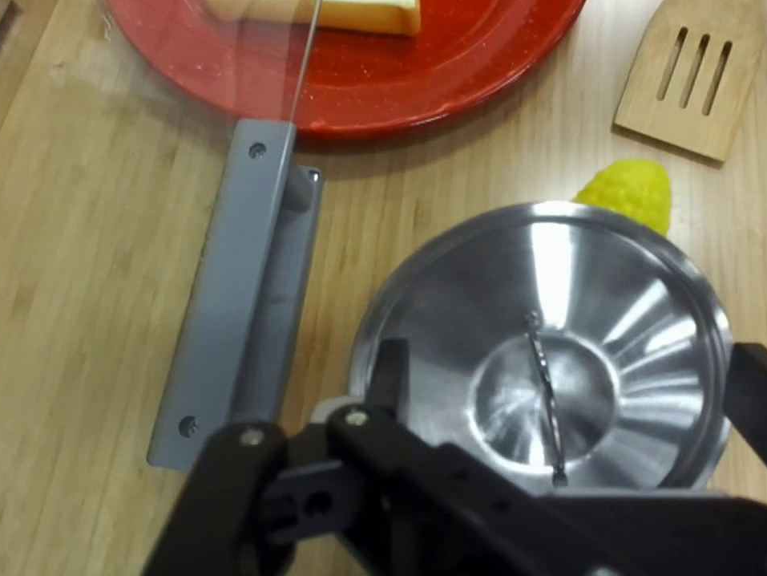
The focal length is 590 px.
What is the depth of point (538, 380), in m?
0.177
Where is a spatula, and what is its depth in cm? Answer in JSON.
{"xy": [696, 59], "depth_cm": 30.9}
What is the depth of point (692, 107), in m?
0.296
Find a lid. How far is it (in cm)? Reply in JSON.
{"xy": [550, 284], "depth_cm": 17.4}
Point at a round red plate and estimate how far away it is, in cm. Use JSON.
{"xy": [389, 83], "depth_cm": 29.3}
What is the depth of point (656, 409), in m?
0.182
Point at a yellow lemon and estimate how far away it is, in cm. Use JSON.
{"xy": [628, 188], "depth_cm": 17.8}
